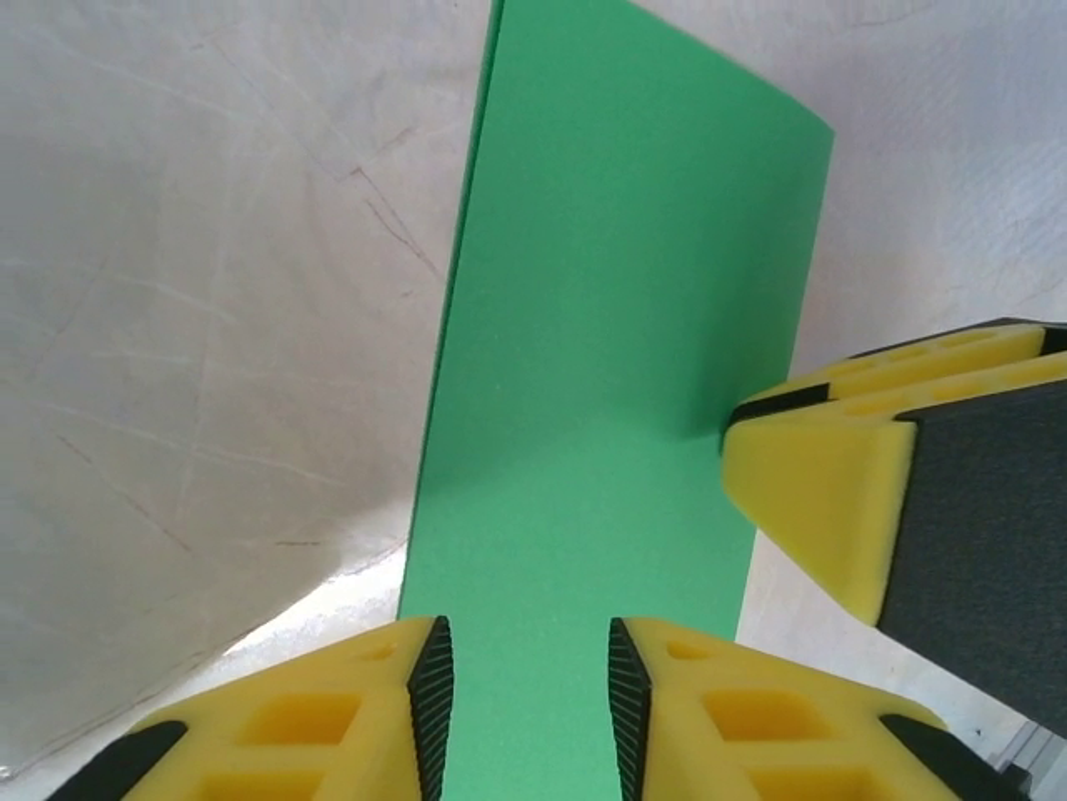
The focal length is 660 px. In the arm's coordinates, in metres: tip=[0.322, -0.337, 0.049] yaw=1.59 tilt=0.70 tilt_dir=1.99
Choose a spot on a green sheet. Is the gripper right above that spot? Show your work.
Green sheet: pixel (642, 196)
Where the gripper would land: (427, 578)
Error right in the picture ≈ 0.047 m
Error up in the picture ≈ 0.067 m
Picture right, in the arm's axes = (cos(yaw), sin(yaw)) = (cos(1.59), sin(1.59)) = (-0.019, 1.000)
Picture up, in the arm's axes = (-sin(yaw), cos(yaw)) = (-1.000, -0.019)
Move = error right × picture right + error up × picture up = 0.047 × (-0.019, 1.000) + 0.067 × (-1.000, -0.019) = (-0.068, 0.046) m
Goal = tip + move = (0.322, -0.337) + (-0.068, 0.046) = (0.254, -0.291) m
Length of the move = √((-0.068)² + 0.046²) = 0.082 m
Lined up (within 0.02 m)? 0.082 ≥ 0.02, so no
